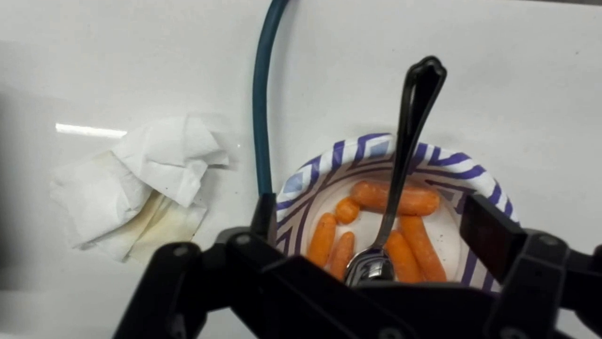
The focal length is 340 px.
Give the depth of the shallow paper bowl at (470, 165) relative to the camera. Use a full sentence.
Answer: Relative to the camera, the shallow paper bowl at (470, 165) sits at a depth of 0.178 meters.
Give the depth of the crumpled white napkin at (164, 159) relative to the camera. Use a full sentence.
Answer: Relative to the camera, the crumpled white napkin at (164, 159) sits at a depth of 0.204 meters.
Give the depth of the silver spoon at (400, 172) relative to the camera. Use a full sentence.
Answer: Relative to the camera, the silver spoon at (400, 172) sits at a depth of 0.175 meters.
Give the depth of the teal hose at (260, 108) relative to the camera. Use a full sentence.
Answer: Relative to the camera, the teal hose at (260, 108) sits at a depth of 0.199 meters.
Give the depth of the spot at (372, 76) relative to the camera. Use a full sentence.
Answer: Relative to the camera, the spot at (372, 76) sits at a depth of 0.210 meters.
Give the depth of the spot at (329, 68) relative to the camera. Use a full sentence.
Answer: Relative to the camera, the spot at (329, 68) sits at a depth of 0.211 meters.
